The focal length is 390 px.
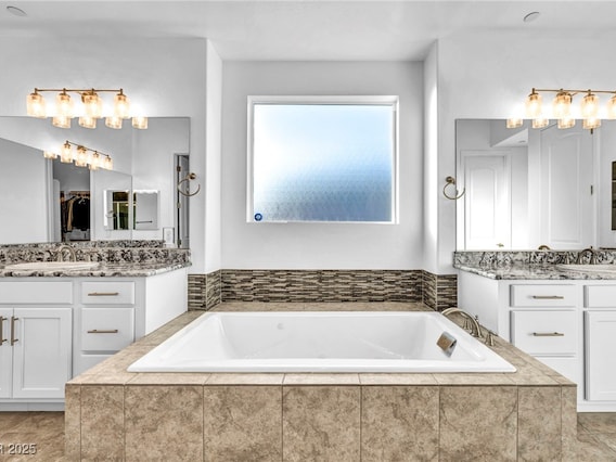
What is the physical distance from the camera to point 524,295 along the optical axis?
7.26 ft

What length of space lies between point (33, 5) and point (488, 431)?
3313 millimetres

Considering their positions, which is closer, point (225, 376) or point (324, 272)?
point (225, 376)

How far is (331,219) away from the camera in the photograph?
3.11 metres

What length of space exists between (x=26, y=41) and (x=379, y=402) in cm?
328

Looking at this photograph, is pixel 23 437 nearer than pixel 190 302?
Yes

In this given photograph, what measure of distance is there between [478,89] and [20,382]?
344cm

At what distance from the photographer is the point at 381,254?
3.06 meters

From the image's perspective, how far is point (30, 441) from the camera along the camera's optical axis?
2.08 metres

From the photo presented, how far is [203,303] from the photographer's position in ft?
9.17

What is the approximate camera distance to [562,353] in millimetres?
2210

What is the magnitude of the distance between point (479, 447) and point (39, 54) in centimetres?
354

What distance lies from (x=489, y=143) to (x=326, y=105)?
1.26 metres

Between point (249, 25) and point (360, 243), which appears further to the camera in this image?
point (360, 243)

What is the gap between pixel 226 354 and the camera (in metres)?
2.43

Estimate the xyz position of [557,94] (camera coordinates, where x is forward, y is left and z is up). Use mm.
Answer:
(2638, -1717, 934)

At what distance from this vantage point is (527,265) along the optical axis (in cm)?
273

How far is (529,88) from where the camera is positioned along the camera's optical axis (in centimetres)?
272

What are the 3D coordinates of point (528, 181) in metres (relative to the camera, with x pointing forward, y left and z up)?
(2.68, -1.54, 0.34)

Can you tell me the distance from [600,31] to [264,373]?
307 centimetres

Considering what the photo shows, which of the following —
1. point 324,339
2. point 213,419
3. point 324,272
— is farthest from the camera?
point 324,272

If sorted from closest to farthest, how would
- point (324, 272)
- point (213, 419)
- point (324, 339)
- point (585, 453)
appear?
1. point (213, 419)
2. point (585, 453)
3. point (324, 339)
4. point (324, 272)

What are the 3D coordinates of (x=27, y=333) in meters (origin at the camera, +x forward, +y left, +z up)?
(2.34, 1.62, -0.59)
